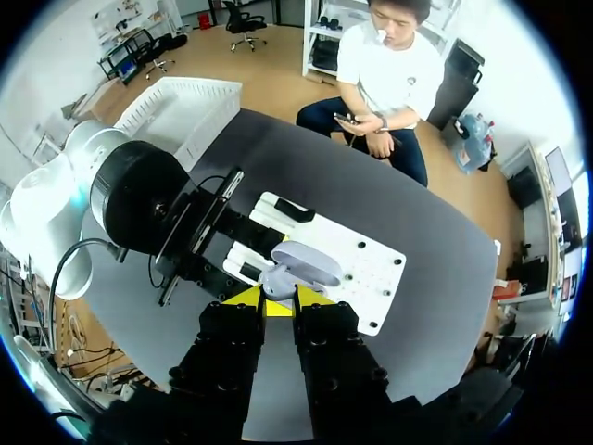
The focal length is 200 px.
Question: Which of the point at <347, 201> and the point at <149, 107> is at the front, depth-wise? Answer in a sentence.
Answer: The point at <347, 201> sits closer.

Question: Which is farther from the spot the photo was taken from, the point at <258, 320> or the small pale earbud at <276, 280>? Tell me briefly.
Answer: Looks like the small pale earbud at <276, 280>.

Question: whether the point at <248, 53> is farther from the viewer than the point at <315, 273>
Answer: Yes

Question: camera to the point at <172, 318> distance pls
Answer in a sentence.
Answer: The point at <172, 318> sits about 28.6 cm away.

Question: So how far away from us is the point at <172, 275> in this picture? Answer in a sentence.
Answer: That's 12.5 cm.

